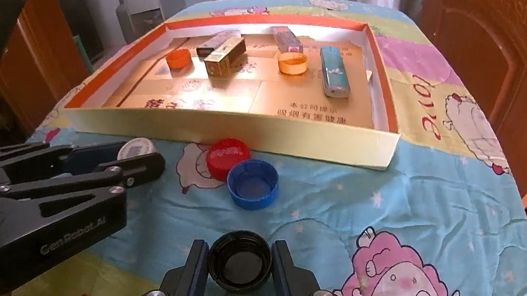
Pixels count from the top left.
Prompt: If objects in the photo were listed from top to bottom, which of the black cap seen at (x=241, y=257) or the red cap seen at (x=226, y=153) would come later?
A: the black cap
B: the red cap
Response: A

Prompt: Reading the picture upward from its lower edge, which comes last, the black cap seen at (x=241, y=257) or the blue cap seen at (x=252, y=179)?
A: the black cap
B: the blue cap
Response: B

